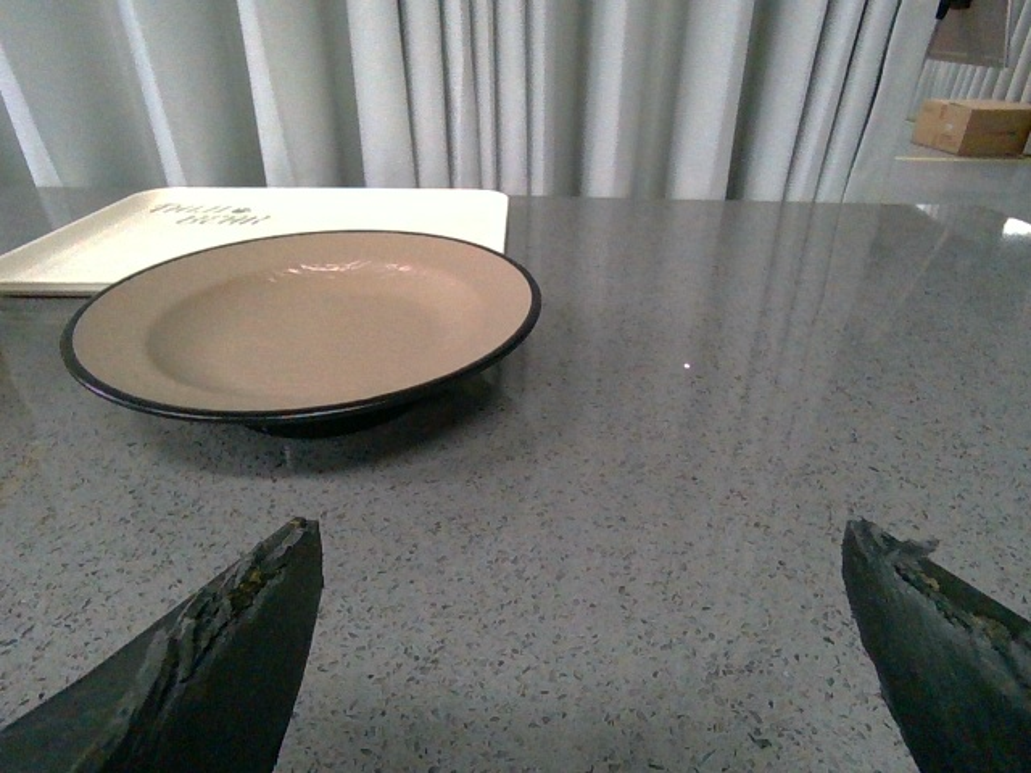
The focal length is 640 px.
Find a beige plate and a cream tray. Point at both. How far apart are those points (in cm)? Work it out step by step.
Beige plate: pixel (290, 330), depth ≈ 35.5 cm
Cream tray: pixel (113, 242), depth ≈ 54.4 cm
Offset in the image plane ≈ 23.9 cm
Depth offset = 54.4 - 35.5 = 18.9 cm
Distance = sqrt(offset in the image plane^2 + depth offset^2) = sqrt(23.9^2 + 18.9^2) = 30.5 cm
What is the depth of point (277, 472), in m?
0.274
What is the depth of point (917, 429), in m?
0.315
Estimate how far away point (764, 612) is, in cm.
21.2
